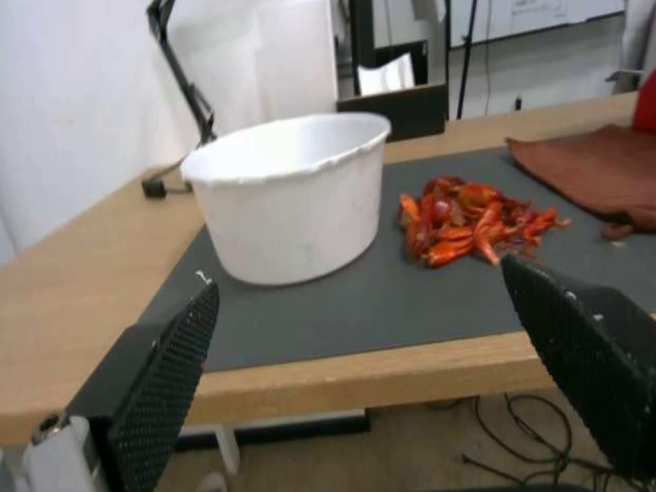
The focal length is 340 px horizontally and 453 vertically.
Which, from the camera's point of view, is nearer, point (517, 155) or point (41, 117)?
point (517, 155)

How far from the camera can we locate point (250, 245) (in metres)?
0.323

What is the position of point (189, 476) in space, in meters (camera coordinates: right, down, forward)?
(-0.412, 0.515, 1.019)

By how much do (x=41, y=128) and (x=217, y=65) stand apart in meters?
0.444

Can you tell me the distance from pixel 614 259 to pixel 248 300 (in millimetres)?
336

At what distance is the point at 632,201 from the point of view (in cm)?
37.3

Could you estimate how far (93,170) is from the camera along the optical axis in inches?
34.22

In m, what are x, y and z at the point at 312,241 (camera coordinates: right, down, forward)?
(-0.015, -0.003, 0.321)

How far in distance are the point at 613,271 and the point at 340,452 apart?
0.925 meters

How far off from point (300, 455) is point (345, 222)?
35.28 inches

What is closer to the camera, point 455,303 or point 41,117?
point 455,303

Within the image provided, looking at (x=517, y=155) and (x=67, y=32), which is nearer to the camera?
(x=517, y=155)

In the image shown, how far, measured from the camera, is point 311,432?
1.121 metres

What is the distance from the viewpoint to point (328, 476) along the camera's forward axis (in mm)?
1012

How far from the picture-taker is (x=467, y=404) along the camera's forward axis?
3.857 ft

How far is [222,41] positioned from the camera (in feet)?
2.554

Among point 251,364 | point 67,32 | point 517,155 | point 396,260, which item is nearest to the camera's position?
point 251,364

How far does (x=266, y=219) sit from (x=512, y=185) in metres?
0.330

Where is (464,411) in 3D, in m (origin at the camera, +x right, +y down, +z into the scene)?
(0.459, 0.418, 1.155)

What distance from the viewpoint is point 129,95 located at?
81.0 cm

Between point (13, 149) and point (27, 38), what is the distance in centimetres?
21.4

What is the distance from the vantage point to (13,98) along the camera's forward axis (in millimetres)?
793

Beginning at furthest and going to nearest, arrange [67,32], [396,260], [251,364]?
1. [67,32]
2. [396,260]
3. [251,364]
